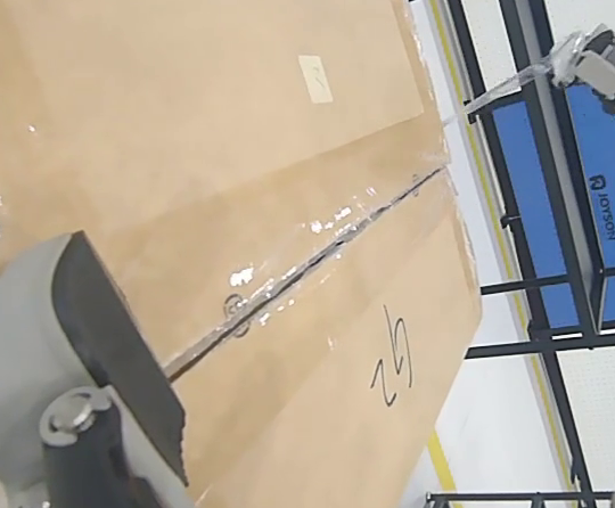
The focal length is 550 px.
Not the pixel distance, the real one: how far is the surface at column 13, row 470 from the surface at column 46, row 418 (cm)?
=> 1.2 cm
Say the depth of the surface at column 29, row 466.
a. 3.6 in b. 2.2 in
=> a. 3.6 in
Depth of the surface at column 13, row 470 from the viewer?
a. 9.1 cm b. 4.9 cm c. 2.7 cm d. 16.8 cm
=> a. 9.1 cm
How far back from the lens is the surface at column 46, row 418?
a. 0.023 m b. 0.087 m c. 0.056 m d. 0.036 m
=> b. 0.087 m
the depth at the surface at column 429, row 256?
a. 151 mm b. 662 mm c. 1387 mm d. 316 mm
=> d. 316 mm
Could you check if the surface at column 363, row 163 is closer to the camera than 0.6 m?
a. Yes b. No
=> a. Yes
